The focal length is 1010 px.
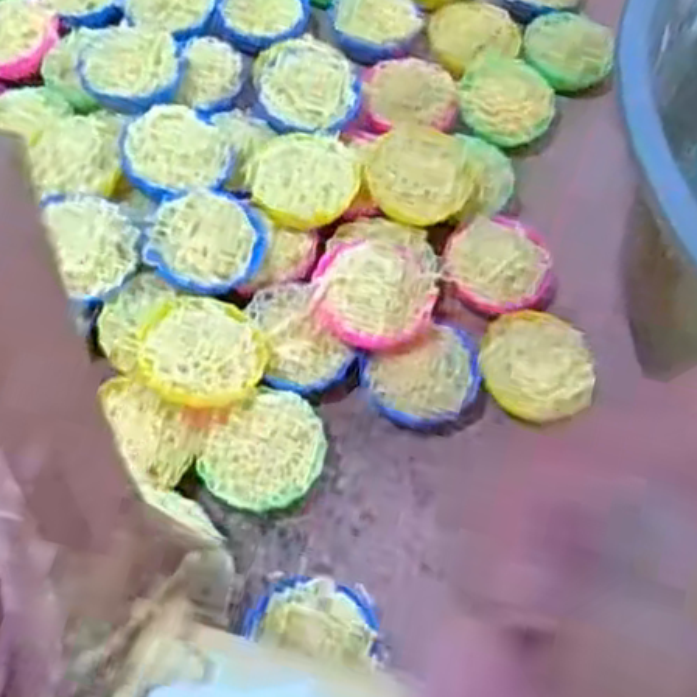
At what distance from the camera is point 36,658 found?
19.5 cm

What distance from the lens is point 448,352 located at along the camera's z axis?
529mm

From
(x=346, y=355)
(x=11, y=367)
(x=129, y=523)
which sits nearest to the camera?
(x=11, y=367)

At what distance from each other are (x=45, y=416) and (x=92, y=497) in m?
0.025

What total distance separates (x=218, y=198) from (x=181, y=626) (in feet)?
1.096

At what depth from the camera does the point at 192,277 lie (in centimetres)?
52.3

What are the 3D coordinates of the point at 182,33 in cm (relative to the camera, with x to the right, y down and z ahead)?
(-10.4, -19.8, 62.0)

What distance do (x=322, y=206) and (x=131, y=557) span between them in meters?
0.348

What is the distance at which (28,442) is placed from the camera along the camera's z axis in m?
0.174

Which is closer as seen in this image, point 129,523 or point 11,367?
point 11,367

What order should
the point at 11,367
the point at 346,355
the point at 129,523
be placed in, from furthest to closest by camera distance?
the point at 346,355
the point at 129,523
the point at 11,367

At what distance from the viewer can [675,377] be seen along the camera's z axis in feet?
1.700

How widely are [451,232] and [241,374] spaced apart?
0.473 feet

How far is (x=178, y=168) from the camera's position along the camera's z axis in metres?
0.548

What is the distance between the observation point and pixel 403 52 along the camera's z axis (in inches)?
25.06

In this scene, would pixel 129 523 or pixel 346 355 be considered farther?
pixel 346 355

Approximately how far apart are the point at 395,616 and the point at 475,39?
1.190 feet

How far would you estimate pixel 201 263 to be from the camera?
0.523 m

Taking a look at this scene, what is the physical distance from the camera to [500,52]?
0.640 m

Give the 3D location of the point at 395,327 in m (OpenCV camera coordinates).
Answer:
(0.024, -0.012, 0.517)

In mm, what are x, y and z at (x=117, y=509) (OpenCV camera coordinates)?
(-44, 30, 203)

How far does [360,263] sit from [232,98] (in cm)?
16.6
